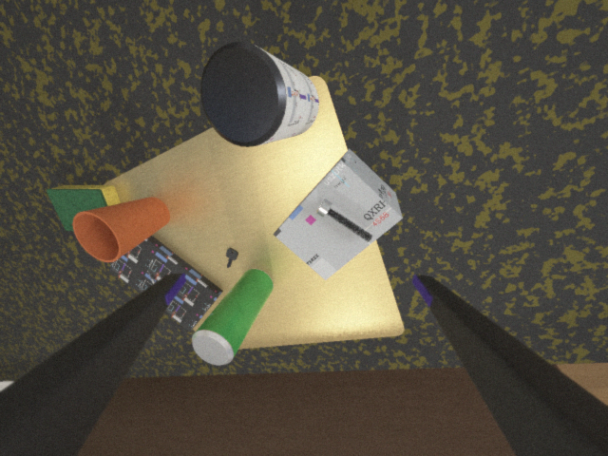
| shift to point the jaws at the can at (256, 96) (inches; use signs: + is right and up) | -1.2, +3.2 |
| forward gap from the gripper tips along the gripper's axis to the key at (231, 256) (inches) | 9.7 |
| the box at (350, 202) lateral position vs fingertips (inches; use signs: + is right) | +1.7 |
